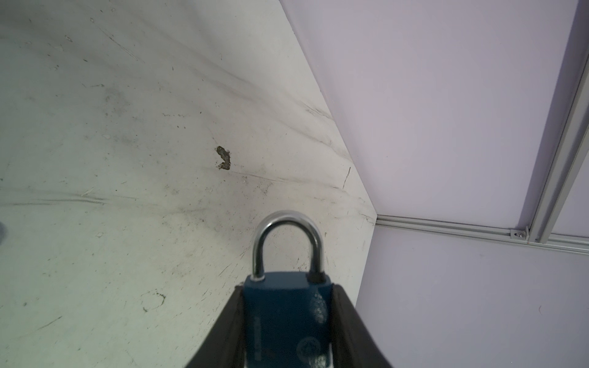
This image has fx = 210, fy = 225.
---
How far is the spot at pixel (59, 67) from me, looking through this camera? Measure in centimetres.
16.8 cm

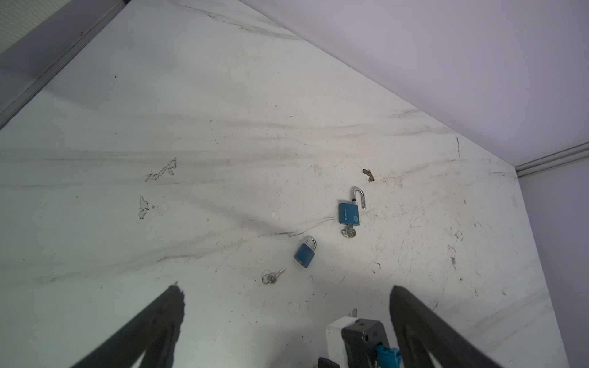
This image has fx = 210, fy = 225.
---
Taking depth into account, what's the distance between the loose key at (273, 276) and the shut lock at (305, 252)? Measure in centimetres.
5.8 cm

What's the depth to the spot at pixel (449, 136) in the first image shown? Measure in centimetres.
44.3 cm

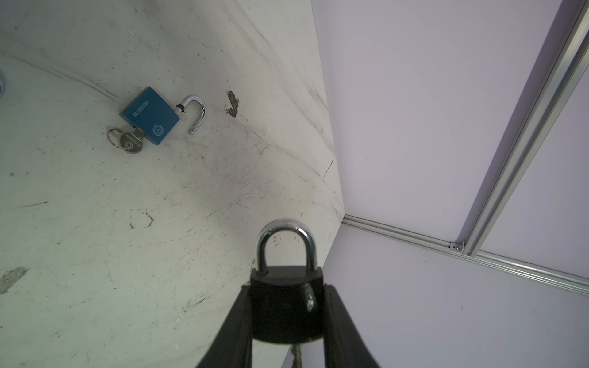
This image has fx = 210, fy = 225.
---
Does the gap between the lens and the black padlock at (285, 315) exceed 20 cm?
nope

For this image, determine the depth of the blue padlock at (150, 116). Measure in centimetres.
19.1 cm

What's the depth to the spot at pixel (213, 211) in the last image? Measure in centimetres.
28.4 cm

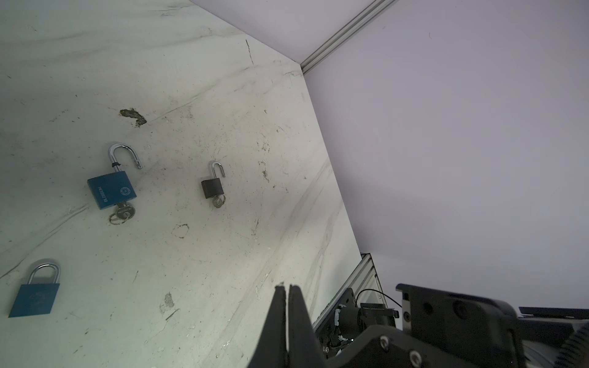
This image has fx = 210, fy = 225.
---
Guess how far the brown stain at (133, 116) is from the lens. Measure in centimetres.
30.1 cm

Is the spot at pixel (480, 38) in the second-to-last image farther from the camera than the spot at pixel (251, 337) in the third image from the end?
yep

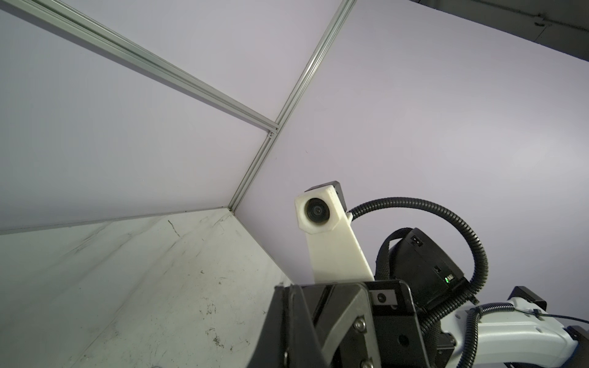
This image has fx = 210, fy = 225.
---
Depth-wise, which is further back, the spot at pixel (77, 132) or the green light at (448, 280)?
the spot at pixel (77, 132)

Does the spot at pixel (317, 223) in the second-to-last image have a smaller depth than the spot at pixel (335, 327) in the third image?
nope

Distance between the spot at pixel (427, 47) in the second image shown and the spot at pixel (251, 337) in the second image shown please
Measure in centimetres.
65.0 cm

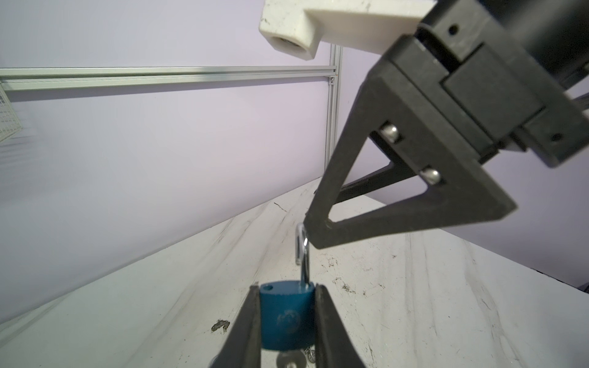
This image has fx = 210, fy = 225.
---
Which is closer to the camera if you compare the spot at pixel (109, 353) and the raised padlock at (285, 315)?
the raised padlock at (285, 315)

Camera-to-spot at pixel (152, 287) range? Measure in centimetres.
44.6 cm

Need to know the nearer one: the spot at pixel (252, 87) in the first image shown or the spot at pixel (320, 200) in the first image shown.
the spot at pixel (252, 87) in the first image shown

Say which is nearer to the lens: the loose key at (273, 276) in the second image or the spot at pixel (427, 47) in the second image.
the loose key at (273, 276) in the second image

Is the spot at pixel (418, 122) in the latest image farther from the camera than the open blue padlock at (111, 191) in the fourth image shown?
nope

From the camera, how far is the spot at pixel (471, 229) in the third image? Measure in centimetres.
58.0 cm

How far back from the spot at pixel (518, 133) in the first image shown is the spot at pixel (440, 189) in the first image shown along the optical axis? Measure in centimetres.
18.3 cm

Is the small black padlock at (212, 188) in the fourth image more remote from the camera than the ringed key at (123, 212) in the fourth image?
yep

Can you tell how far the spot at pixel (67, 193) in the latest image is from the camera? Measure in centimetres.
41.6 cm

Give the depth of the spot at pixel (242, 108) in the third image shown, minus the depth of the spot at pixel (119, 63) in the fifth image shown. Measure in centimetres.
-8.4 cm

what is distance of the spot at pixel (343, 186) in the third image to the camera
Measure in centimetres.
74.6 cm

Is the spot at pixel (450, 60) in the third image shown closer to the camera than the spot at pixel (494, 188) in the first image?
yep

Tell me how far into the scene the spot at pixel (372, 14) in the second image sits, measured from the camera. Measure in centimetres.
46.1 cm

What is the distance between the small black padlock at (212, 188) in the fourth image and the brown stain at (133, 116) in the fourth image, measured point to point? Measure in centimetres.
14.7 cm

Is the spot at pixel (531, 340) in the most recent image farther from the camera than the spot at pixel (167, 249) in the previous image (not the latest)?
nope

